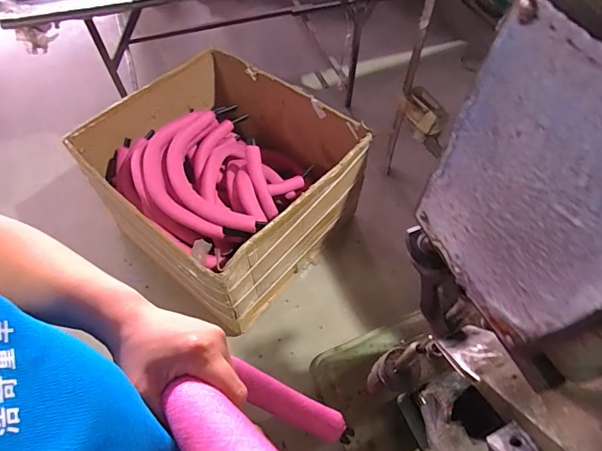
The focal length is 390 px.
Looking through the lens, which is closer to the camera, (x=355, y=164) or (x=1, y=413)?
(x=1, y=413)

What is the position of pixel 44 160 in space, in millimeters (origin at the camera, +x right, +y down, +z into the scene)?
(-1013, -257, 1546)

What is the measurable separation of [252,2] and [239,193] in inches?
46.41

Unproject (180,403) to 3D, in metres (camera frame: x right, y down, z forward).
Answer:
(-0.083, 0.124, 0.272)

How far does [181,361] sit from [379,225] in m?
1.37

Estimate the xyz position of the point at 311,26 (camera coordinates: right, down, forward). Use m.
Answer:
(0.057, -1.087, 2.135)

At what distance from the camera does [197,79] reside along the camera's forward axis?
4.601 feet

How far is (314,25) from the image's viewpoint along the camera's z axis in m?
2.13

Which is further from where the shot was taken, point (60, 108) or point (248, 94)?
point (60, 108)

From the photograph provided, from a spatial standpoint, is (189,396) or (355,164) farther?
(355,164)

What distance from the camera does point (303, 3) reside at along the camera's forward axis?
1963 mm

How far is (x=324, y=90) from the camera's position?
2.01 metres

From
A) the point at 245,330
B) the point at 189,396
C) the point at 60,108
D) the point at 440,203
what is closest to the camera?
the point at 440,203

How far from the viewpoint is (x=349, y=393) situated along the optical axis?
1.21 meters

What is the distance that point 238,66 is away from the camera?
1.39 m

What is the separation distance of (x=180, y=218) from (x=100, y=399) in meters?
0.95

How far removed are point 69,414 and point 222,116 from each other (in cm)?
124.6

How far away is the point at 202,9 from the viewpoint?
183.7 cm

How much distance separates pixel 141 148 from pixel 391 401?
1.09 meters

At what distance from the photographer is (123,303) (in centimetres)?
32.6

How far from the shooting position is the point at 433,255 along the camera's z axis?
0.23 metres

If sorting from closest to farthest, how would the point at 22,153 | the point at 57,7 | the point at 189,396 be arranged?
the point at 189,396
the point at 57,7
the point at 22,153

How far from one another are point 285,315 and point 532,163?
136.1cm
